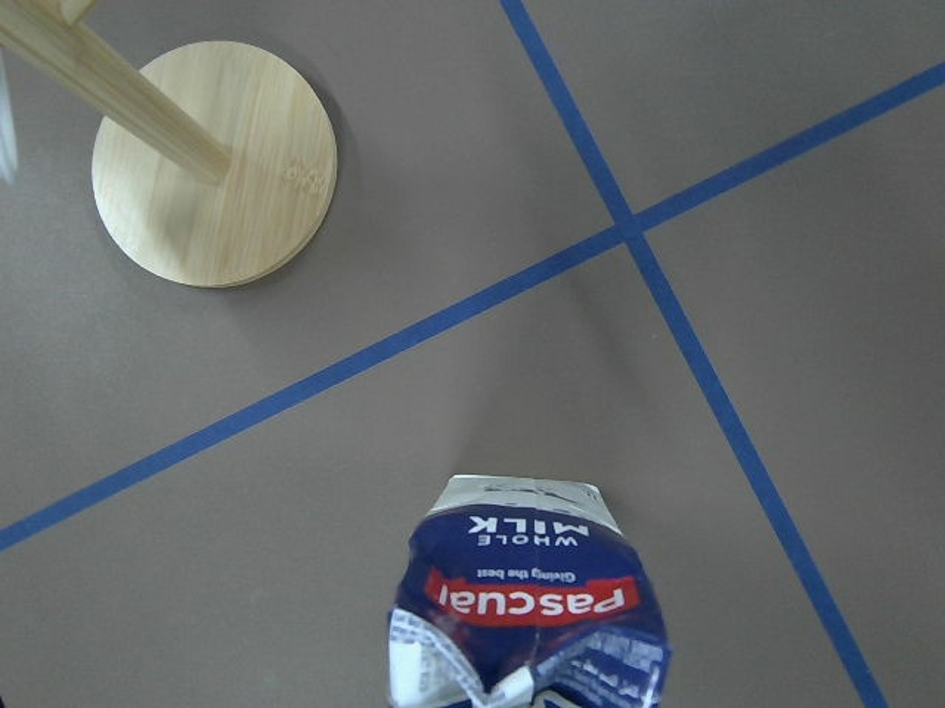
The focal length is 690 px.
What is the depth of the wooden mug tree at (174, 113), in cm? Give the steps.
True size ≈ 11.2 cm
Edge pixels: (92, 161), (275, 56)
Size in the image = sqrt((275 - 92)^2 + (161 - 56)^2) = 211 px
Distance from the camera = focal length * true size / size in the image = 690 * 11.2 / 211 = 36.6 cm
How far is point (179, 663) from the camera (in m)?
0.36
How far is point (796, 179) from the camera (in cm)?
34.6
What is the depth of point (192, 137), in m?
0.32
